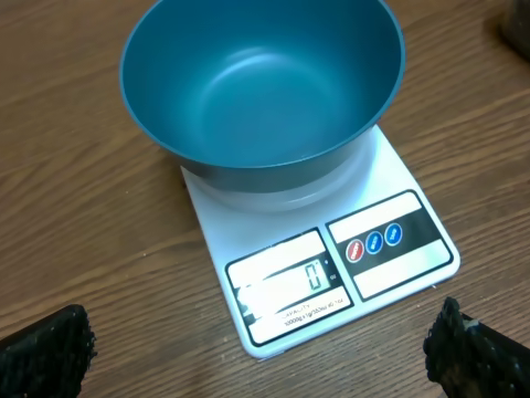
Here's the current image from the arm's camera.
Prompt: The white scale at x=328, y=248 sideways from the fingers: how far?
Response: 41 millimetres right.

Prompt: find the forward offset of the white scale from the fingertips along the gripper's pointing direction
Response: 128 millimetres.

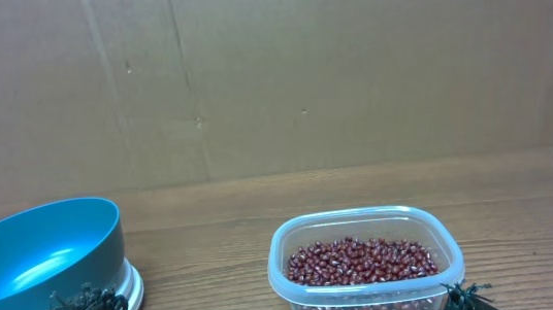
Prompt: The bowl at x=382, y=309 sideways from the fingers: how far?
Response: 76 millimetres right.

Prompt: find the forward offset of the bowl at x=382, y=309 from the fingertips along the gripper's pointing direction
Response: 120 millimetres.

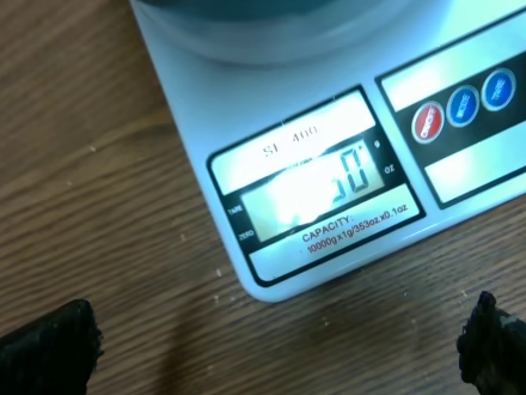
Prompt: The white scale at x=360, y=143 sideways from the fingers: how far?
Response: 28 millimetres right.

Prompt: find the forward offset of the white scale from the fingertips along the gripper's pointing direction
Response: 69 millimetres.

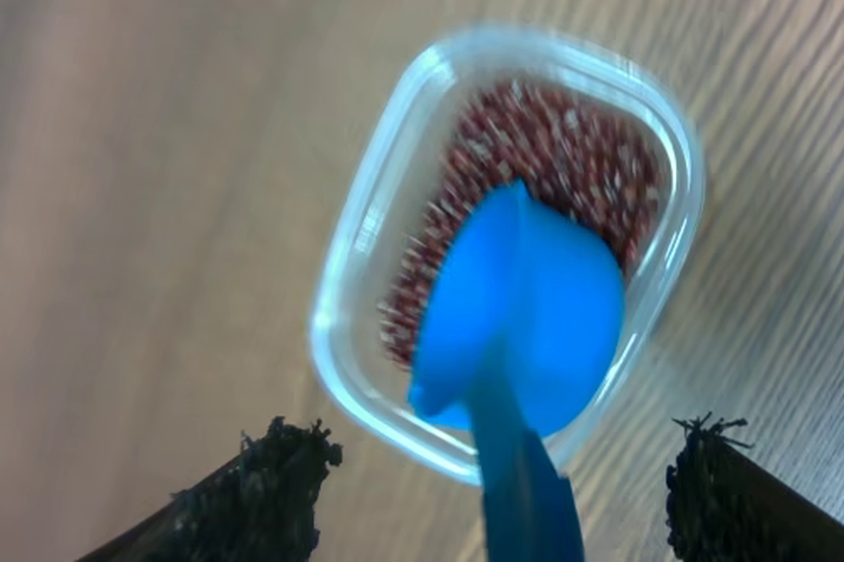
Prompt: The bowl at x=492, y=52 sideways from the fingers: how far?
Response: 5 millimetres left.

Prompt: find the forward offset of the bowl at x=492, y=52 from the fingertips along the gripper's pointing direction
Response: 128 millimetres.

